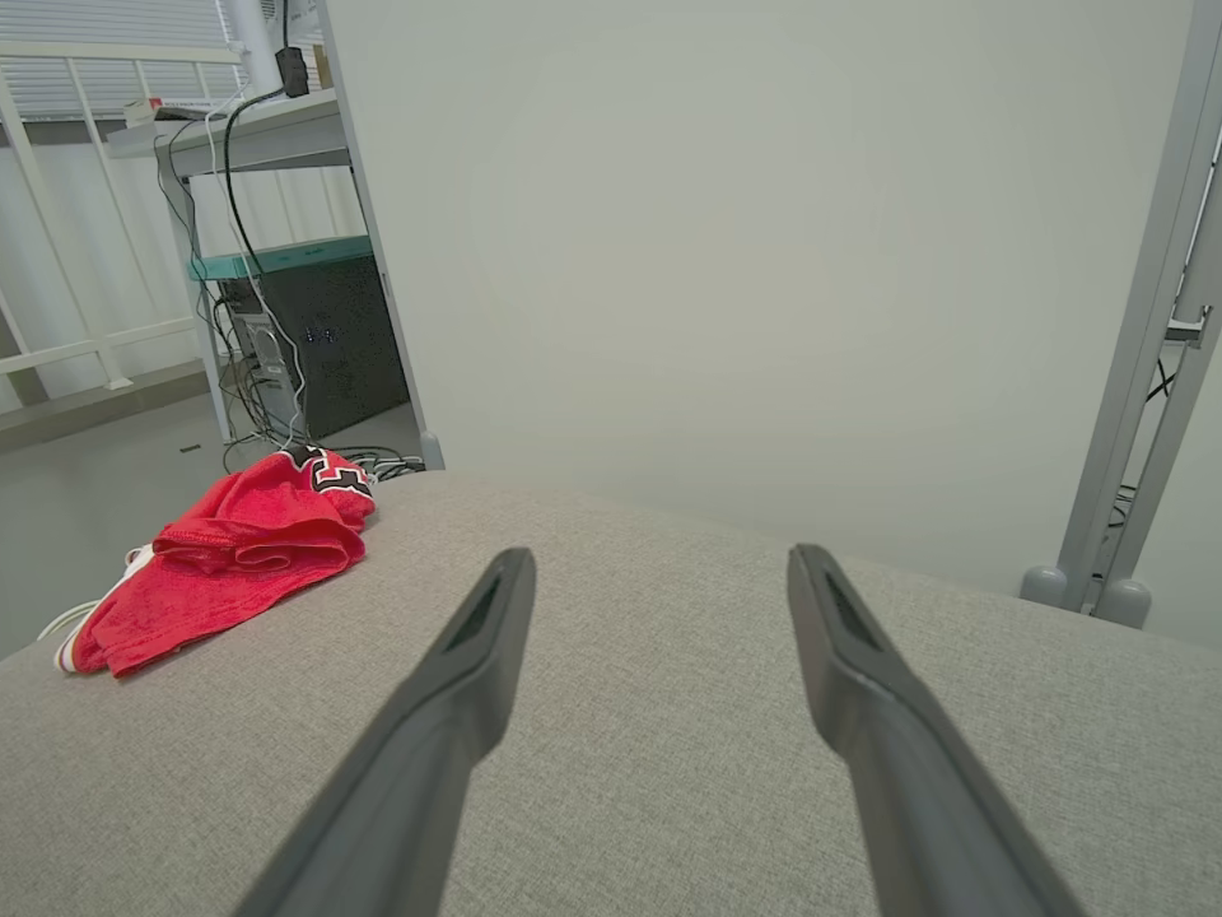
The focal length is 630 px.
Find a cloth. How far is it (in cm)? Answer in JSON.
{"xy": [265, 539], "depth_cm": 42.5}
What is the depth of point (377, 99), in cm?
86.4
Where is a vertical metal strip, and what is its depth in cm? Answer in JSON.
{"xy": [61, 233], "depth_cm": 200.4}
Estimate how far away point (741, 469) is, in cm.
79.8
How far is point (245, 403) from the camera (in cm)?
189.3
